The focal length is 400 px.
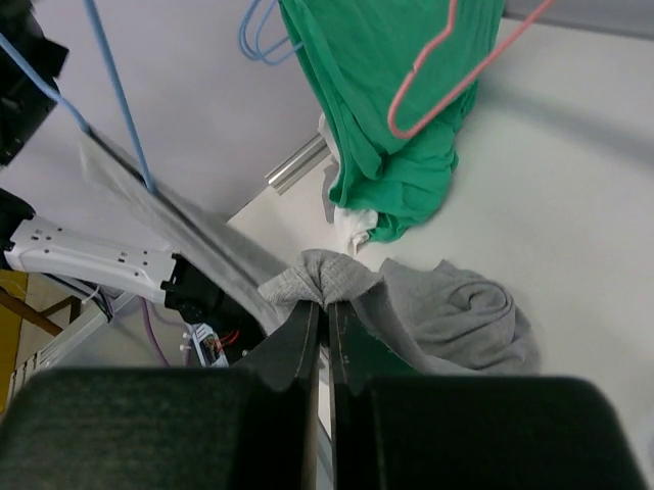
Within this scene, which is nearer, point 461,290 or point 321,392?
point 461,290

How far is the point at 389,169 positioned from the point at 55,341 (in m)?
0.828

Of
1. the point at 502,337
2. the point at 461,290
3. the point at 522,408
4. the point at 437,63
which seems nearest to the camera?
the point at 522,408

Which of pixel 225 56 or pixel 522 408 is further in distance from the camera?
pixel 225 56

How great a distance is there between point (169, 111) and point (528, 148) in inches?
23.50

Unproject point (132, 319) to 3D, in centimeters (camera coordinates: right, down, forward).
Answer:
(-39.6, 13.9, 80.1)

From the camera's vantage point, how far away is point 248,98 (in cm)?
75.5

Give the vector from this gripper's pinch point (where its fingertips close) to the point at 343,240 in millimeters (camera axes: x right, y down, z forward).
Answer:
(25, -33, 463)

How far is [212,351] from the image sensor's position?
0.645 m

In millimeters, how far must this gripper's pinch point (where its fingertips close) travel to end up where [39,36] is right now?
319

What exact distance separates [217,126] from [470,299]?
57.2 centimetres

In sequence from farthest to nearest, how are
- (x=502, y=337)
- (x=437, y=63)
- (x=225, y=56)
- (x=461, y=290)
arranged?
1. (x=225, y=56)
2. (x=437, y=63)
3. (x=461, y=290)
4. (x=502, y=337)

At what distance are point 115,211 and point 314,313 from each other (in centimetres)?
77.9

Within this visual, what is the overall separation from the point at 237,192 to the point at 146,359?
1.247ft

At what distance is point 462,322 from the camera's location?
415 mm

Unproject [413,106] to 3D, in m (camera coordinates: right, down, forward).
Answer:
(0.111, -0.188, 0.518)

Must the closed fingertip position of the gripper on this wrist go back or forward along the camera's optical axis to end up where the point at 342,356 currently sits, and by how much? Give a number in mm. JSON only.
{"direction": "back", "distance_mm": 67}

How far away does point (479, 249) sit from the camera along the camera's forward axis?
1.701 feet

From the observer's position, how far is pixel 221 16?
0.655 m

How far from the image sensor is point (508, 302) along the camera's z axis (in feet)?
1.326

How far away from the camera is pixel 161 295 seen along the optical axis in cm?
53.5

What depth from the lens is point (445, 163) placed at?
22.65 inches

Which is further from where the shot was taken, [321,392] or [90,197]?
[90,197]

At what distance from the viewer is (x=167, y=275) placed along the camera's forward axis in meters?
0.536

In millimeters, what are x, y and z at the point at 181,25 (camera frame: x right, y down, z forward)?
(-237, -364, 637)

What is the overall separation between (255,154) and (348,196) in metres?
0.331

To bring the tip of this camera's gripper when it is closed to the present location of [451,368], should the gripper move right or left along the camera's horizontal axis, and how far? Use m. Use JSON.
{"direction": "right", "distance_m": 0.128}
